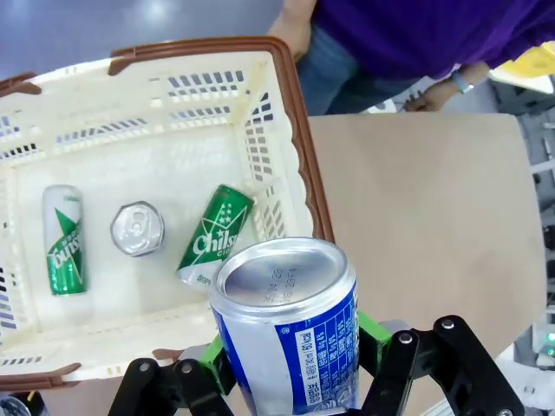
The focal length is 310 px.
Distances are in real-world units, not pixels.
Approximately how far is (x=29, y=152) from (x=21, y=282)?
177mm

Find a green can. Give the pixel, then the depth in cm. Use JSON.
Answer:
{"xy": [215, 235], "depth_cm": 37.1}

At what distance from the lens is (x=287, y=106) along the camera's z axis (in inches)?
10.11

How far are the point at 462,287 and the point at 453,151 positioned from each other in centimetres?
28.1

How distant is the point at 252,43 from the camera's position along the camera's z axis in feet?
0.822

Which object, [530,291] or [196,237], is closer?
[196,237]

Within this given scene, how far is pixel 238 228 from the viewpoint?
38.6cm

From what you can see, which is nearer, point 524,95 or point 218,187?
point 218,187

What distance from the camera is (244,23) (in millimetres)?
1346

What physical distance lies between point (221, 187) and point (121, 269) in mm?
172

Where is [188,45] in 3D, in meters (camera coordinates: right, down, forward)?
(-0.075, -0.141, 0.232)

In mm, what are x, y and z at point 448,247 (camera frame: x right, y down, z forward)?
(331, 67, 544)

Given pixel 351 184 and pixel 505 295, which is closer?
pixel 351 184

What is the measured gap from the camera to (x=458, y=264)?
54.8 cm

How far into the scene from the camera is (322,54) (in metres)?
0.563

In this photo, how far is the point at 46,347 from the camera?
0.823 ft

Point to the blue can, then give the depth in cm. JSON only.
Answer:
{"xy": [290, 333], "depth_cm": 8.6}

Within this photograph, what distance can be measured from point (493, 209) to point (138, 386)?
0.754 m

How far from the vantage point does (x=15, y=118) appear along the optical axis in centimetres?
22.6
